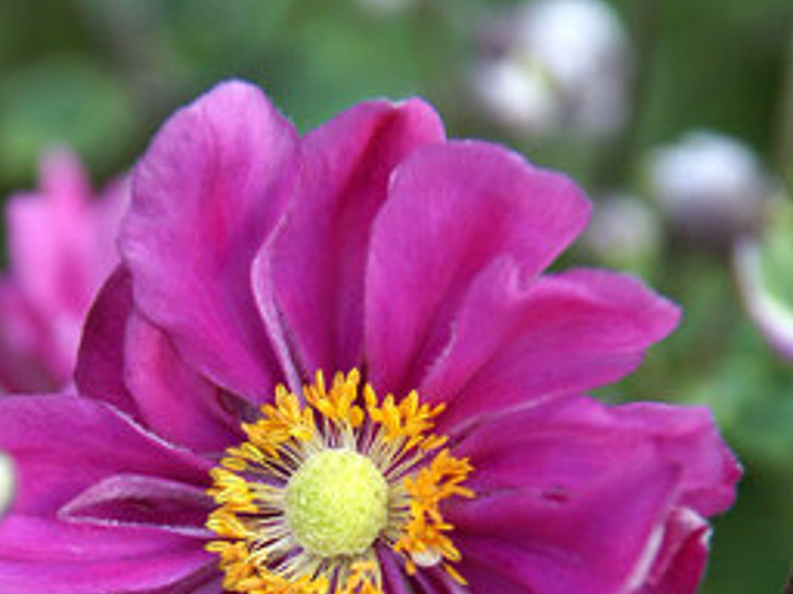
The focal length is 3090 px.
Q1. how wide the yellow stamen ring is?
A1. 2.1 centimeters

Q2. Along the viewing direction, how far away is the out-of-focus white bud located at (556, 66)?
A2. 35.5 centimeters

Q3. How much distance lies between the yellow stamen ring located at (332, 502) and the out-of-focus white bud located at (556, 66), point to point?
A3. 12.2 centimeters

